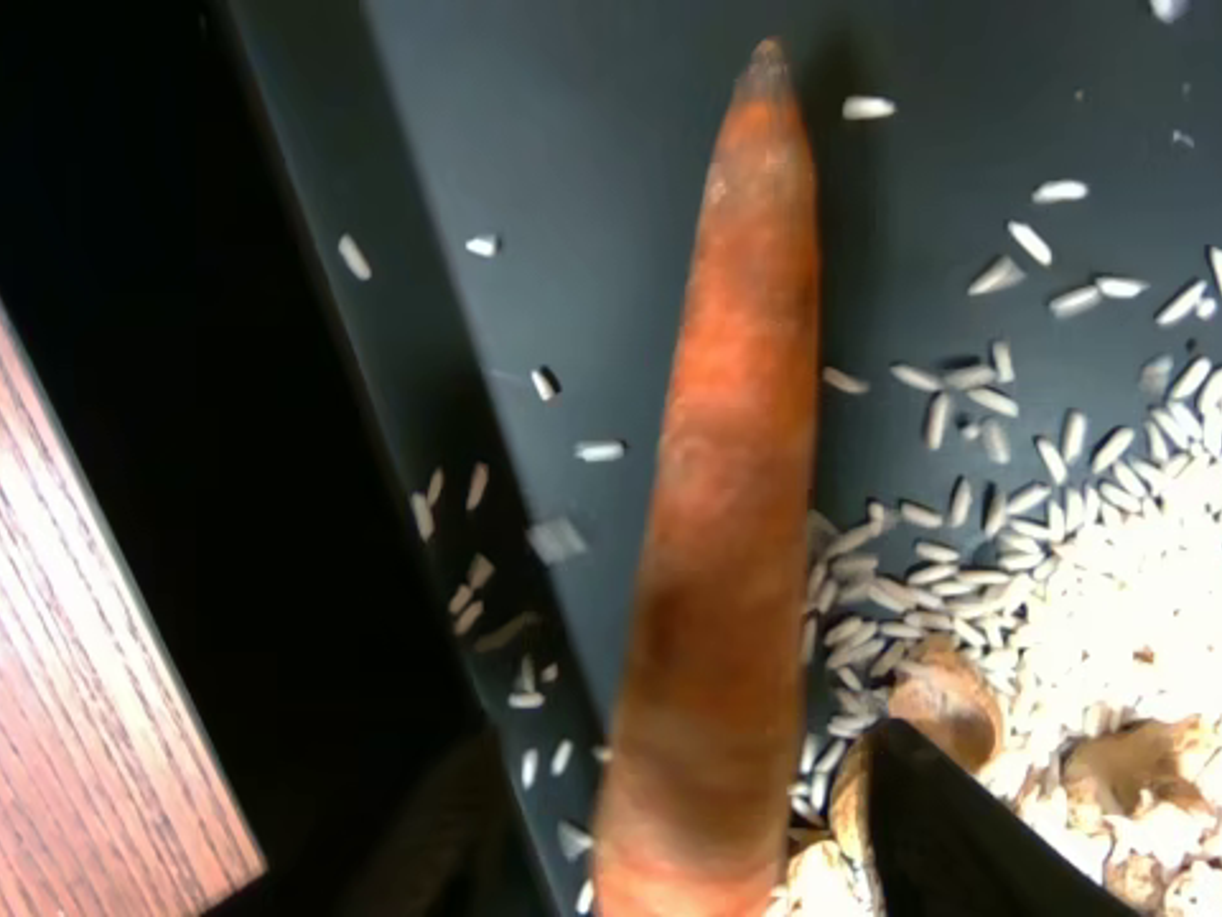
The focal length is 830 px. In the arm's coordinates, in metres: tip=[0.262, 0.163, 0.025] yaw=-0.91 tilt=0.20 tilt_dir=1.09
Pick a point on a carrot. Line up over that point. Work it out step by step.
Carrot: pixel (724, 485)
Spot straight below the gripper: (684, 716)
Error right in the picture: about 0.004 m
Error up in the picture: about 0.028 m
Picture right, in the arm's axes = (cos(yaw), sin(yaw)) = (cos(-0.91), sin(-0.91)) = (0.614, -0.790)
Picture up, in the arm's axes = (-sin(yaw), cos(yaw)) = (0.790, 0.614)
Move = error right * picture right + error up * picture up = 0.004 * (0.614, -0.790) + 0.028 * (0.790, 0.614) = (0.025, 0.014) m
Target = tip + move = (0.262, 0.163) + (0.025, 0.014) = (0.287, 0.177) m
Length of the move = sqrt(0.025^2 + 0.014^2) = 0.029 m
Lined up to begin with (within 0.02 m)? 0.029 >= 0.02, so no
